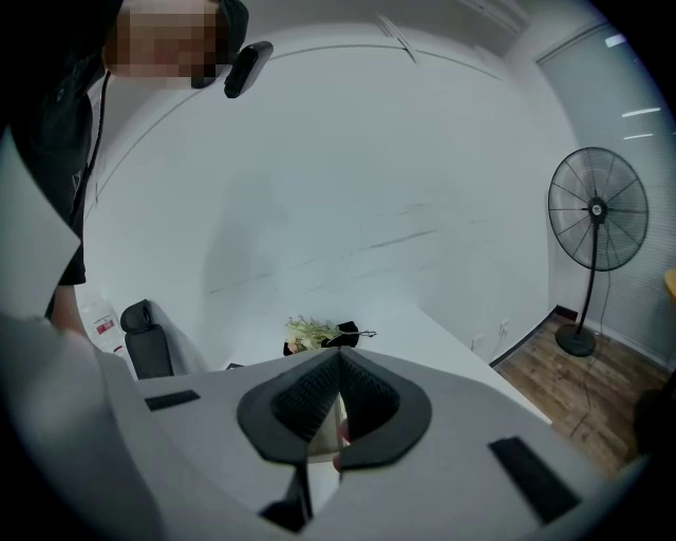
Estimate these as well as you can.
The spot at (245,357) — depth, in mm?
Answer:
about 600 mm
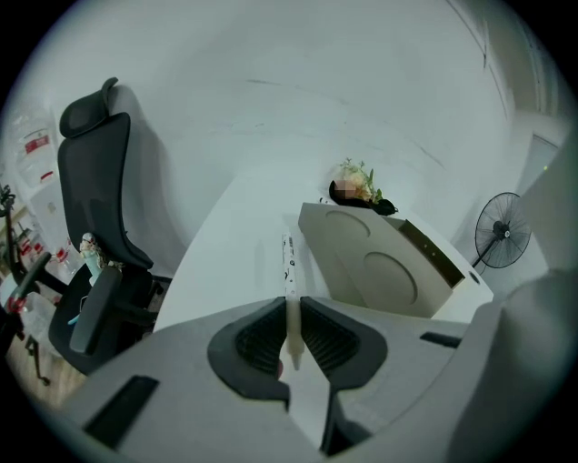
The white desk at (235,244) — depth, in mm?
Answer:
about 213 mm
